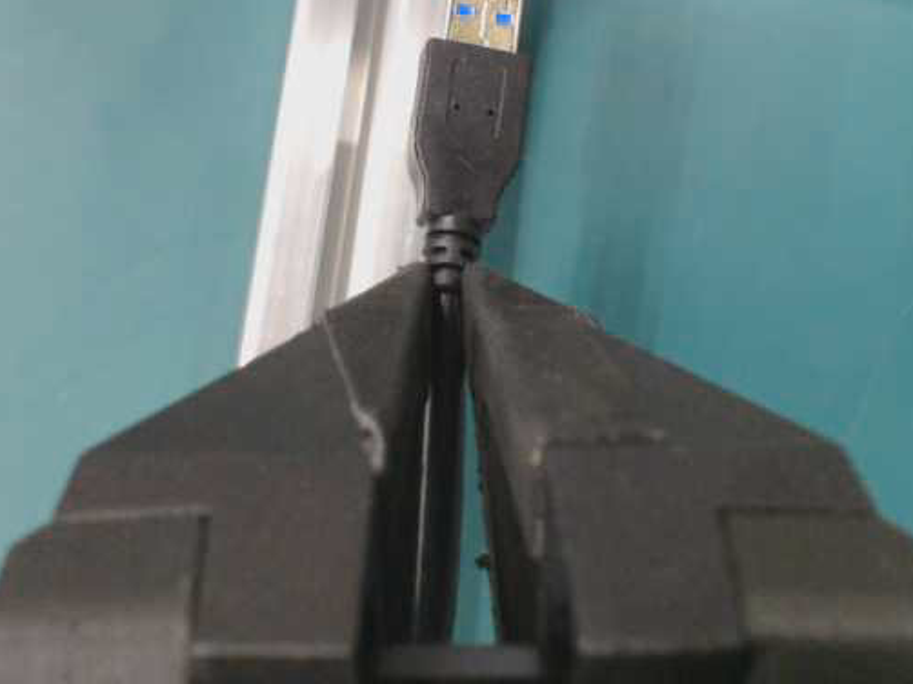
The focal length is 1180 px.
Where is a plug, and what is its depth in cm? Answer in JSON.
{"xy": [468, 120], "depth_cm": 16.3}
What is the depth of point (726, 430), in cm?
8.6
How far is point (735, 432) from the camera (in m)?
0.085
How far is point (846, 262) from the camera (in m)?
0.240
